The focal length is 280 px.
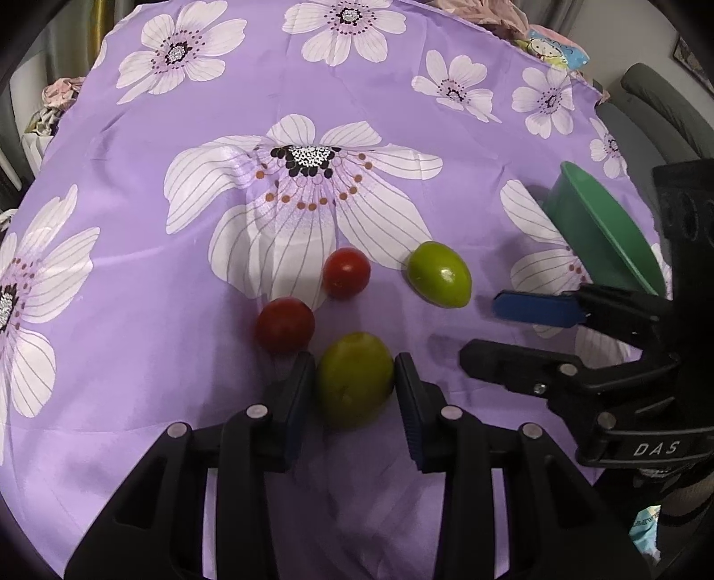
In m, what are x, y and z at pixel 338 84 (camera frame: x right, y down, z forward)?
(-0.030, -0.326, 0.342)

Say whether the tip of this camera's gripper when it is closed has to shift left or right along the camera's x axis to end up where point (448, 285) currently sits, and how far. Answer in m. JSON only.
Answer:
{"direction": "right", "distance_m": 0.052}

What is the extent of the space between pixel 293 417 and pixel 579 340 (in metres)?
0.227

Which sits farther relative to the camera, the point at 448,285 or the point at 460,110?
the point at 460,110

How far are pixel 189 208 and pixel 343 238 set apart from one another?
4.20 inches

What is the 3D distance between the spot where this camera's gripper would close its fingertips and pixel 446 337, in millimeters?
62

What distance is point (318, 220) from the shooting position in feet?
0.596

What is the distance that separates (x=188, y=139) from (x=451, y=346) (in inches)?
11.81

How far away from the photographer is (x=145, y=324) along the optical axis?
118mm

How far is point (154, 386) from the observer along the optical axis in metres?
0.102

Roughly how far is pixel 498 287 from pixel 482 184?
0.110 m

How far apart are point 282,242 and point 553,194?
280 mm

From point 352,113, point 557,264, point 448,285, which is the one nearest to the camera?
point 448,285

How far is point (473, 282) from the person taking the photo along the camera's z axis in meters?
0.190

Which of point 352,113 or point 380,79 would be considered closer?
point 352,113

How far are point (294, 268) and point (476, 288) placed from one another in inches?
5.07

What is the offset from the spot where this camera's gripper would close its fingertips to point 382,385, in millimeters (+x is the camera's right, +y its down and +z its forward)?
(10, 3, -26)

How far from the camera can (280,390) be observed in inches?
3.62

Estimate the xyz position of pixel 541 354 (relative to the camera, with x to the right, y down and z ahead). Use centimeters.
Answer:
(7.3, 2.5, 8.9)

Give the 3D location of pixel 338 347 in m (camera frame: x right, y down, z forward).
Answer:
(-0.008, 0.023, 0.111)

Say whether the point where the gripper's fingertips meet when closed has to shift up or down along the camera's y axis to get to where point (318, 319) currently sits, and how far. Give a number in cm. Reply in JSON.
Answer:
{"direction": "up", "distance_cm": 1.9}

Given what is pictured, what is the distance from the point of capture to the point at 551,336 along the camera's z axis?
0.580 feet

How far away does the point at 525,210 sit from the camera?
0.224m

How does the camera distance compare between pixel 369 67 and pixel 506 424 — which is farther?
pixel 369 67

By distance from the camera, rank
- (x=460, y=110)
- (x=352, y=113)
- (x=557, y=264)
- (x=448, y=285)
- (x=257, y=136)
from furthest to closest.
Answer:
(x=460, y=110) → (x=352, y=113) → (x=257, y=136) → (x=557, y=264) → (x=448, y=285)

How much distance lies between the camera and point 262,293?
5.56 inches

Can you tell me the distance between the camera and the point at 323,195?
0.616 feet
